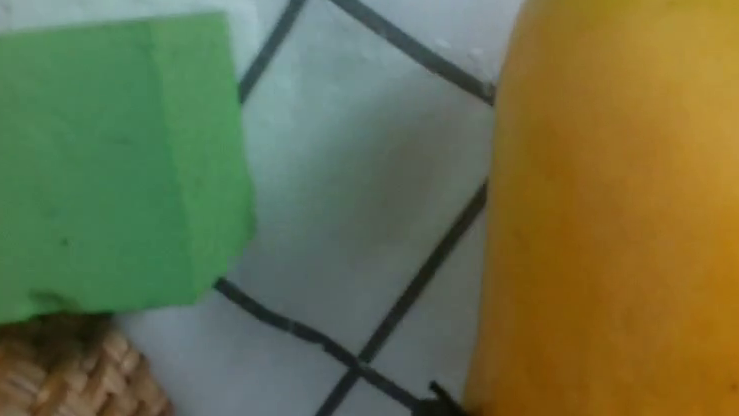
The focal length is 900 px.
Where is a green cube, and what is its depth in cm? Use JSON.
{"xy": [54, 173], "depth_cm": 10.0}
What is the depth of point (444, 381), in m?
0.145
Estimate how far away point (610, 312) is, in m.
0.081
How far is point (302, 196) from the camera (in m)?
0.138
